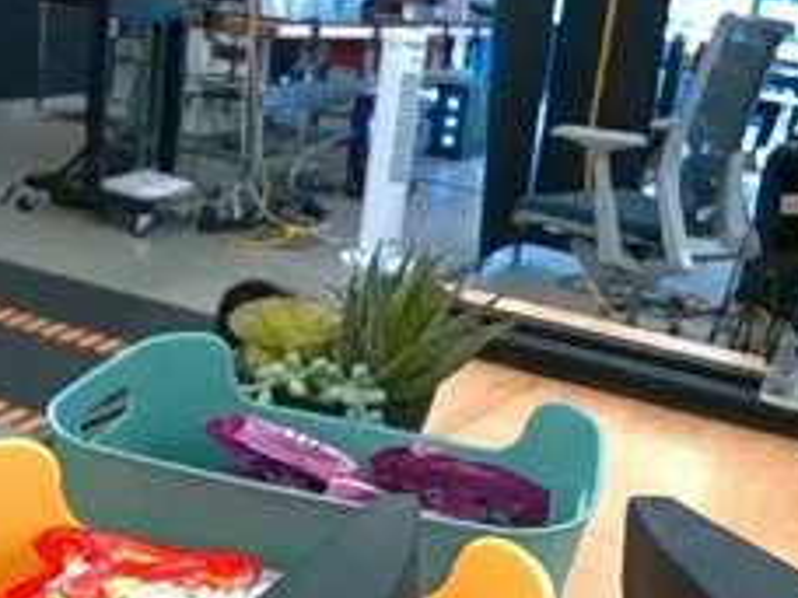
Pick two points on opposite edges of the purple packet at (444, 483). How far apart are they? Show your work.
True span ≈ 7.4 cm
Edge pixels: (368, 462), (547, 511)
Span in pixels = √((547 − 368)² + (511 − 462)²) = 186 px
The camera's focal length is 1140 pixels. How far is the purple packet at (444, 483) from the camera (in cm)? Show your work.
Depth = focal length × true span ÷ span in pixels = 1140 × 7.4 ÷ 186 = 45.4 cm
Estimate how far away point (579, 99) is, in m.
3.158
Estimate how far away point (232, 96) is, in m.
4.421
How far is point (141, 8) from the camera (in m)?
4.077
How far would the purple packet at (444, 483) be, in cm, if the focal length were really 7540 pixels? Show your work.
Depth = focal length × true span ÷ span in pixels = 7540 × 7.4 ÷ 186 = 300.0 cm
